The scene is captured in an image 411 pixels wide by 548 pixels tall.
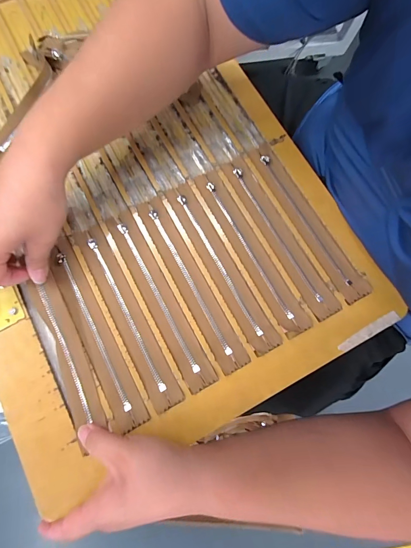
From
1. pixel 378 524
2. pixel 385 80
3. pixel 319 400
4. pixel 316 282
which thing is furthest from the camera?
pixel 319 400

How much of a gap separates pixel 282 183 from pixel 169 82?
0.18 meters

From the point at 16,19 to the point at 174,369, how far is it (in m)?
0.55

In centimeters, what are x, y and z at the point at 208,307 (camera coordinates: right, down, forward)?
(0.0, 3.8, 33.3)

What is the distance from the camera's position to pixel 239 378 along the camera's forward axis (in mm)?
319

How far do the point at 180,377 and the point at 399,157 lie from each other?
294 millimetres

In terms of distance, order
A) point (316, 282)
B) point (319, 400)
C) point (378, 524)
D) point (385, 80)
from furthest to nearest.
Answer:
point (319, 400) → point (316, 282) → point (378, 524) → point (385, 80)

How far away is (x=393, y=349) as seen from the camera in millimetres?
447

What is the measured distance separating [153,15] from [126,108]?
8.0 cm

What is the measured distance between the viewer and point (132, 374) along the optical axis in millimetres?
307

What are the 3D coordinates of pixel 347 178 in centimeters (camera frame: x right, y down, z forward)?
(16.5, -11.5, 35.9)

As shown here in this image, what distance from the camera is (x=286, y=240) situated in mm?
360

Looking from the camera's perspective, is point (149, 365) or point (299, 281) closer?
point (149, 365)

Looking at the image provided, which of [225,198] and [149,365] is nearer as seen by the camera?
[149,365]

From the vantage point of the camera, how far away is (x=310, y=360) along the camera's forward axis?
1.095 ft

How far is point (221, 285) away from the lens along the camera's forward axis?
339 millimetres

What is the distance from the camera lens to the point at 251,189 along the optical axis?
370 millimetres

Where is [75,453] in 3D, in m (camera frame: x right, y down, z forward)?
(-0.134, 0.182, 0.282)

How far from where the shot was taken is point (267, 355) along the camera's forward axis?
1.074 feet

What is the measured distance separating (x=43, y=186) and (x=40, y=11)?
37.6 cm

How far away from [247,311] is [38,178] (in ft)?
0.83

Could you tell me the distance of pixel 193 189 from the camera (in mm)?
362

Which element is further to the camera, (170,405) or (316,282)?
(316,282)
